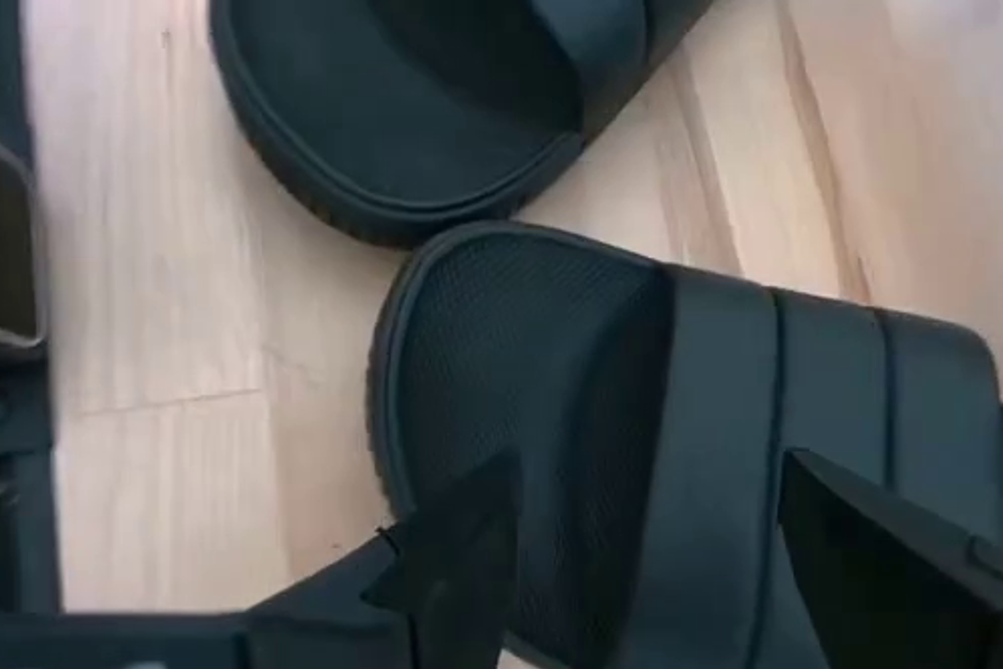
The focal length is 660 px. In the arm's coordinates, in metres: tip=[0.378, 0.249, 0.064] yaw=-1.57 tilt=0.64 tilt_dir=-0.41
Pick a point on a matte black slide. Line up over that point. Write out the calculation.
Matte black slide: at (587, 355)
Where the gripper would land: (604, 483)
Gap right in the image ≈ -0.001 m
Gap up in the image ≈ 0.029 m
Image right, in the arm's axes = (cos(yaw), sin(yaw)) = (cos(-1.57), sin(-1.57)) = (0.001, -1.000)
Image up, in the arm's axes = (-sin(yaw), cos(yaw)) = (1.000, 0.001)
Move = gap right × image right + gap up × image up = -0.001 × (0.001, -1.000) + 0.029 × (1.000, 0.001) = (0.029, 0.001) m
Target = tip + move = (0.378, 0.249) + (0.029, 0.001) = (0.407, 0.250) m
Distance to move = √(0.029² + 0.001²) = 0.029 m
Lined up before the move (within 0.02 m)? 0.029 ≥ 0.02, so no
